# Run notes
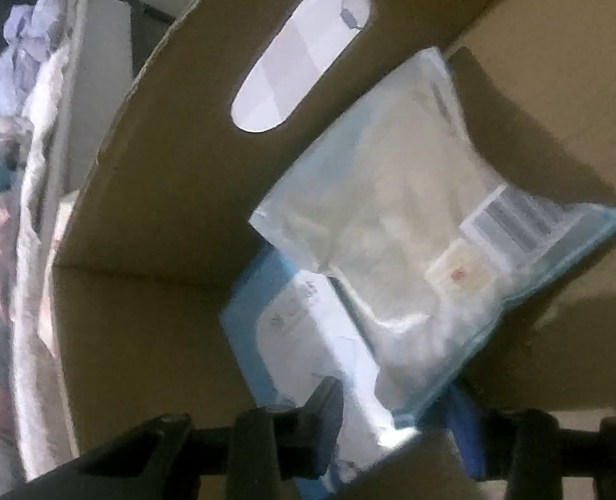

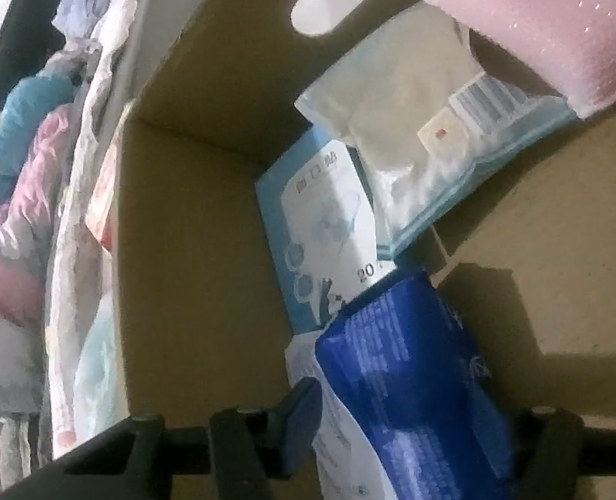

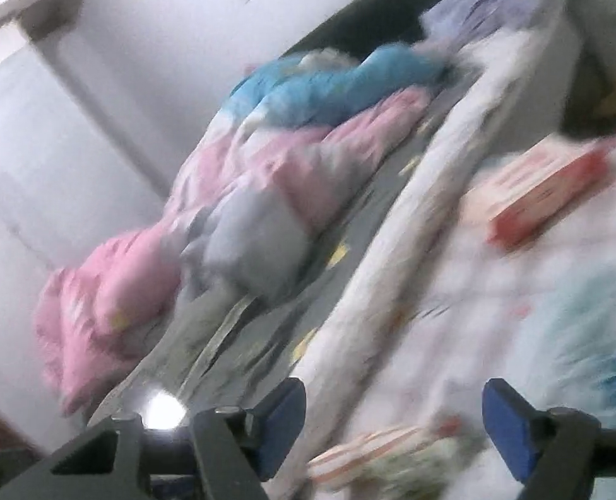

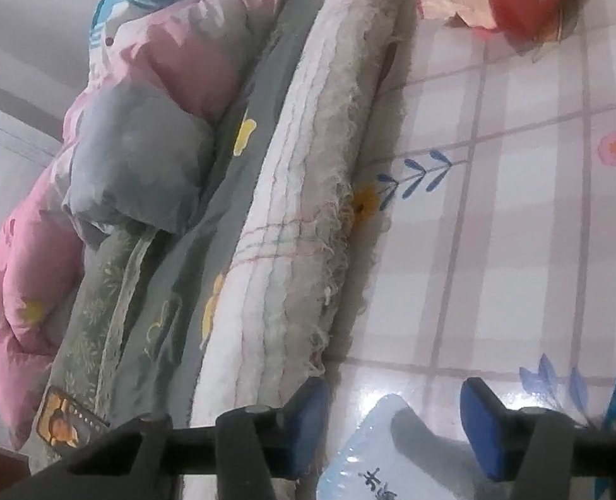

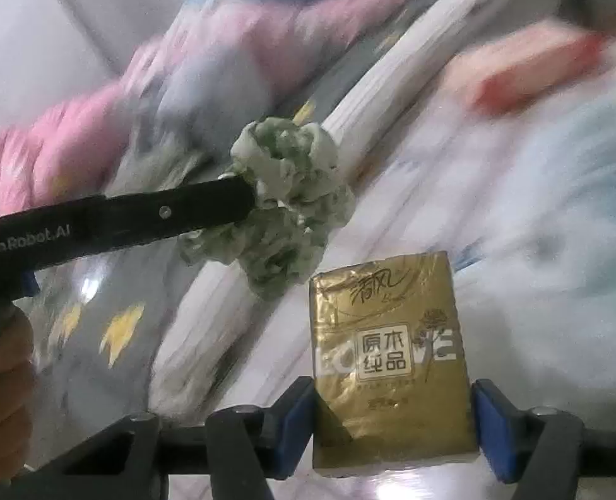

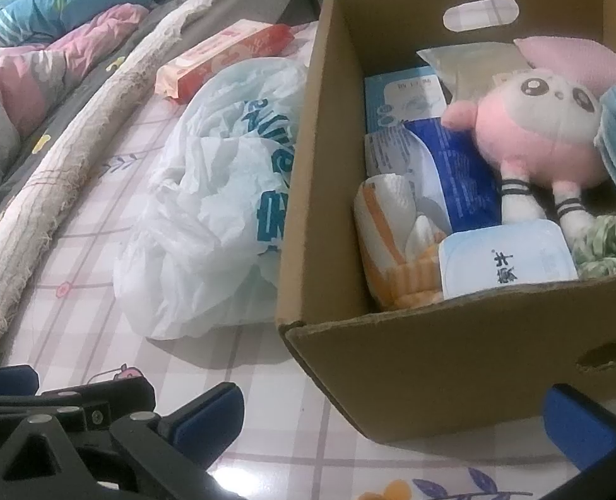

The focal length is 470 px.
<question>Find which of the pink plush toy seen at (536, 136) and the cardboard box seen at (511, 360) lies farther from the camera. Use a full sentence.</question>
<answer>Of the pink plush toy seen at (536, 136) and the cardboard box seen at (511, 360), the more distant from the viewpoint is the pink plush toy.</answer>
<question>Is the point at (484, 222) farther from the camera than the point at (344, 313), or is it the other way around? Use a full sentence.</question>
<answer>Comparing how far the point at (484, 222) and the point at (344, 313) are from the camera, the farther is the point at (484, 222).</answer>
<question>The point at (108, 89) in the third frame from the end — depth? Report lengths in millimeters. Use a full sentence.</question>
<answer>Looking through the camera, the point at (108, 89) in the third frame from the end is about 548 mm away.</answer>
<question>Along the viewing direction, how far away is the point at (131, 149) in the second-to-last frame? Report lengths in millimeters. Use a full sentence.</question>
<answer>The estimated depth of the point at (131, 149) in the second-to-last frame from the camera is 1037 mm.</answer>
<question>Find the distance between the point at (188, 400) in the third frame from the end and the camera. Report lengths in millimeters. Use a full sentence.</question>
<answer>In camera coordinates, the point at (188, 400) in the third frame from the end has a depth of 313 mm.</answer>
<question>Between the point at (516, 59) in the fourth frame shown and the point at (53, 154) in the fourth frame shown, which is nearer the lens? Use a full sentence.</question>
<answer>In the depth comparison of the point at (53, 154) in the fourth frame shown and the point at (516, 59) in the fourth frame shown, the closer one is the point at (516, 59) in the fourth frame shown.</answer>
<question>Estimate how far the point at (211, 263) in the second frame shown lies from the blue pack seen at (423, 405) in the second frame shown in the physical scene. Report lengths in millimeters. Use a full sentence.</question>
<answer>From the blue pack seen at (423, 405) in the second frame shown to the point at (211, 263) in the second frame shown it is 131 mm.</answer>
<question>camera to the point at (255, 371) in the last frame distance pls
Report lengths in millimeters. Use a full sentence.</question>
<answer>The point at (255, 371) in the last frame sits 296 mm from the camera.</answer>
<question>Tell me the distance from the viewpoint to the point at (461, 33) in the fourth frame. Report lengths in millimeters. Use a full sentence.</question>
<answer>The distance from the camera to the point at (461, 33) in the fourth frame is 336 mm.</answer>
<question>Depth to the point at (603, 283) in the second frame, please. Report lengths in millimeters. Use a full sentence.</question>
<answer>Judging by eye, the point at (603, 283) in the second frame is 143 mm from the camera.</answer>
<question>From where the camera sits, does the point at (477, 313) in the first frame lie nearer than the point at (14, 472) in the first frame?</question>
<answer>yes</answer>
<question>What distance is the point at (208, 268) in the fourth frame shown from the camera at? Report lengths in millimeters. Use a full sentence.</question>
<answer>Along the camera's viewing axis, the point at (208, 268) in the fourth frame shown is 422 mm out.</answer>
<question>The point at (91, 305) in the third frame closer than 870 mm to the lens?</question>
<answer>no</answer>
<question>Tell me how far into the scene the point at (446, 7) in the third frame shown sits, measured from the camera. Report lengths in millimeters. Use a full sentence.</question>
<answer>The estimated depth of the point at (446, 7) in the third frame shown from the camera is 1701 mm.</answer>
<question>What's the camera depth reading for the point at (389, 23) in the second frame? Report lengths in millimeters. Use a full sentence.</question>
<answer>The point at (389, 23) in the second frame sits 213 mm from the camera.</answer>
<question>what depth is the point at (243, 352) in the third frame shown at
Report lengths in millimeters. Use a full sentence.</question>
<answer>The depth of the point at (243, 352) in the third frame shown is 779 mm.</answer>
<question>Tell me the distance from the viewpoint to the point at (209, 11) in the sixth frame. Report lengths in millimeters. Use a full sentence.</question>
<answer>The distance from the camera to the point at (209, 11) in the sixth frame is 947 mm.</answer>
